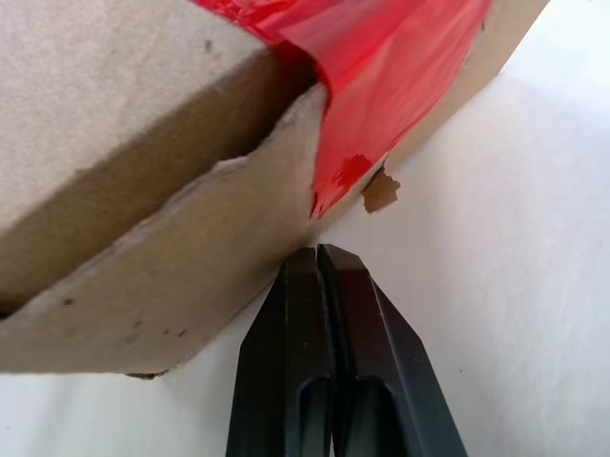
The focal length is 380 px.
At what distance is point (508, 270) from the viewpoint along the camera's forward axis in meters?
0.093

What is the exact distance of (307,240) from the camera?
8.5 centimetres

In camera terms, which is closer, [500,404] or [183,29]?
[183,29]

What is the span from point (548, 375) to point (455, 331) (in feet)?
0.068

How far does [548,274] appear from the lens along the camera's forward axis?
0.092m

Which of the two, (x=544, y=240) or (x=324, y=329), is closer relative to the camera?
(x=324, y=329)

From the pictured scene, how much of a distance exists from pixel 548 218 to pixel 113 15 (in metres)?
0.107

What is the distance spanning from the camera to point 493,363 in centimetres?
8.4

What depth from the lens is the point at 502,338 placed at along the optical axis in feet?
0.283

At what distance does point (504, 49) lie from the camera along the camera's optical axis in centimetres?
9.2

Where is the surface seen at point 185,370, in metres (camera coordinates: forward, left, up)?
(0.097, 0.029, -0.037)

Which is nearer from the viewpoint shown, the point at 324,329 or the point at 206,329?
the point at 324,329

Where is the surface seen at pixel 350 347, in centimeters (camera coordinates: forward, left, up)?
(6.0, -0.8, -1.9)

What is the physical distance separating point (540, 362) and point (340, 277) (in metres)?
0.051

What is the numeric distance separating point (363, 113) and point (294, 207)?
2.1 centimetres

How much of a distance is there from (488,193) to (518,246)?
0.016 m

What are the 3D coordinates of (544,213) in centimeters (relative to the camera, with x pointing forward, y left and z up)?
(9.9, -6.5, 0.3)

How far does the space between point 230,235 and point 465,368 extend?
0.061 m

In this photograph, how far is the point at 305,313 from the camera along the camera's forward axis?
0.065m

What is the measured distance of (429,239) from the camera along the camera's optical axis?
0.326ft

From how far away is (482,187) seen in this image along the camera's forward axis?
105 mm
